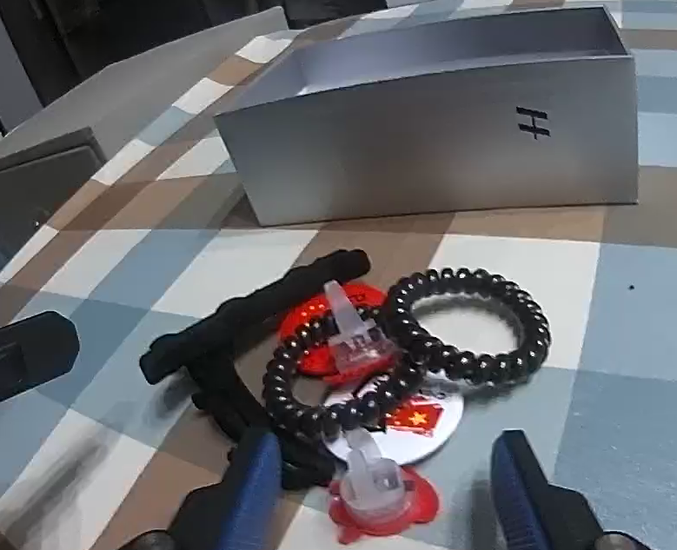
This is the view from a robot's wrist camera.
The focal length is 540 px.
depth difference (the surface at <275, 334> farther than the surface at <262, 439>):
8.7 centimeters
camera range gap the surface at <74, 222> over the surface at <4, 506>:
21.7 centimeters
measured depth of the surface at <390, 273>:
21.0 centimeters
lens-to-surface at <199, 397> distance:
17.8 centimeters
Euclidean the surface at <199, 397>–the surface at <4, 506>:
10.3 centimeters
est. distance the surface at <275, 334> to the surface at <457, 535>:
10.7 centimeters
